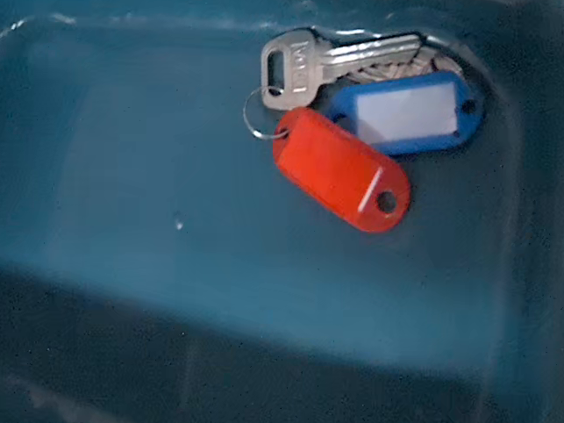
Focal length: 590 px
How far do you reckon the red tag located at (x=343, y=171) is from the blue tag located at (x=408, y=113), in millimeters? Answer: 25 millimetres
How broad is the red tag located at (x=343, y=171), in millimeters? Answer: 21 millimetres
Camera-to-red tag located at (x=343, y=171) range, in millimeters? Answer: 173 millimetres
What's the distance to the blue tag located at (x=408, y=113) from the camera position, in millimeters? Answer: 173 millimetres
how long is the red tag located at (x=343, y=171) actually, not in the image
(Unit: millimeters) Answer: 46 millimetres
